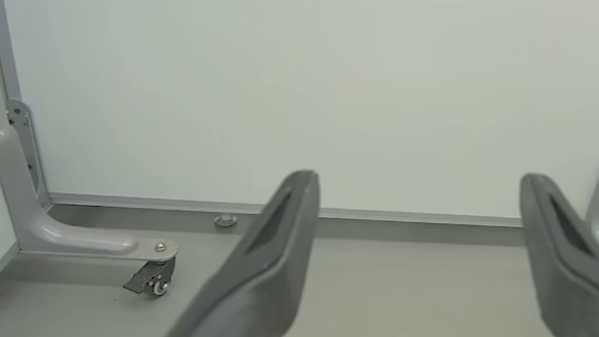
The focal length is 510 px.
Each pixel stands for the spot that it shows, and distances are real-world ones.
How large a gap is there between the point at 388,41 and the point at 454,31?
0.100 meters

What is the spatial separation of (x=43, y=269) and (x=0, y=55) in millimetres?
308

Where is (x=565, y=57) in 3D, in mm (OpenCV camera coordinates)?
(411, -175, 725)

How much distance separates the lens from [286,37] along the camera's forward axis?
74.7 centimetres

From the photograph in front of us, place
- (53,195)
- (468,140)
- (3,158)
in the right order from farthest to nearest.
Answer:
(53,195) → (468,140) → (3,158)

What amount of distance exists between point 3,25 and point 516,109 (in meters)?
0.748

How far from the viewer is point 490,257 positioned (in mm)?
904

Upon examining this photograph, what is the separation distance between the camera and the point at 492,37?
2.367 ft

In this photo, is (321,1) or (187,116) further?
(187,116)

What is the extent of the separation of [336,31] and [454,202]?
1.192ft

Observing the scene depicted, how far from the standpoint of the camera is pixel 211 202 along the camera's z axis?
89.6 cm

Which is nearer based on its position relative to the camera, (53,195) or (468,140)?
(468,140)

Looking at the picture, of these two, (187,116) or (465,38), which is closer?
(465,38)

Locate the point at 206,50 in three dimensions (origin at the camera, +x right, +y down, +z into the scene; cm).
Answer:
(-13.0, -17.1, 76.6)

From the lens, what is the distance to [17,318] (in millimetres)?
781

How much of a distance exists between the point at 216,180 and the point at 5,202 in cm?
28.1

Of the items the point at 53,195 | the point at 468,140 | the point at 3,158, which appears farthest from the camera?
the point at 53,195

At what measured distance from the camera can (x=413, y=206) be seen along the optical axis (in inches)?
34.42

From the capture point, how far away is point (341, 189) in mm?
868

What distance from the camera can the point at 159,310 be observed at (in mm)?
792

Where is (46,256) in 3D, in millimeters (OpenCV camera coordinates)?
(-352, 125, 797)

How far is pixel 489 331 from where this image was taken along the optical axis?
74.6 cm

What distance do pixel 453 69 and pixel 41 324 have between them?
2.266ft
